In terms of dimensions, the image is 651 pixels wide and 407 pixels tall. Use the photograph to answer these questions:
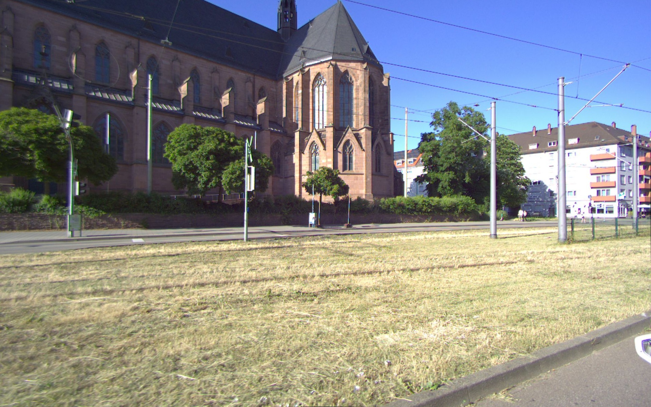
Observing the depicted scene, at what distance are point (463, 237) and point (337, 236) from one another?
233 inches

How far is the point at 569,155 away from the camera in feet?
249

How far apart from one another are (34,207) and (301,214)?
780 inches

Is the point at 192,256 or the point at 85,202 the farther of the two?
the point at 85,202

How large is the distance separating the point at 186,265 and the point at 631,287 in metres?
9.29

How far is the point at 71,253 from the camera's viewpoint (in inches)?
440

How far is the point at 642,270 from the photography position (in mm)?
7310

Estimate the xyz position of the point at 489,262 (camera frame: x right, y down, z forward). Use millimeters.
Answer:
(4265, 1431, 8821)

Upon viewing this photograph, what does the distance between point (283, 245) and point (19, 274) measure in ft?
25.1

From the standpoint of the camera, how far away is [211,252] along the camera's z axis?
11.0 m

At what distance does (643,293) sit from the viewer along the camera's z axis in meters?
5.33

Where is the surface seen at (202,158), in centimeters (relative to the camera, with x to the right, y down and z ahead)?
(-952, -343, 2537)

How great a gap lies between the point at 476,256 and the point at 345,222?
2128 centimetres

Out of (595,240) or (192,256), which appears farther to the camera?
(595,240)

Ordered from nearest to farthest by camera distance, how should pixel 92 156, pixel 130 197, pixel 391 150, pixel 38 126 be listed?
pixel 38 126 → pixel 92 156 → pixel 130 197 → pixel 391 150

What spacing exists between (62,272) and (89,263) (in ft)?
4.60

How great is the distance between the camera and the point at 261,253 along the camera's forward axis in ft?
36.1

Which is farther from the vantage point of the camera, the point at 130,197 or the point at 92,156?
the point at 130,197

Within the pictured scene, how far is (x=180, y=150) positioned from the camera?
26020 mm

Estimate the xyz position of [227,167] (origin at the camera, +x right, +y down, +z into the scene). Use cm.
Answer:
(-770, -285, 2566)

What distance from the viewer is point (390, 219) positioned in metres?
35.4

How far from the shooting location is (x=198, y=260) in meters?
9.23

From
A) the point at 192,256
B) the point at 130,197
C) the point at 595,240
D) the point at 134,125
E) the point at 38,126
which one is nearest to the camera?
the point at 192,256
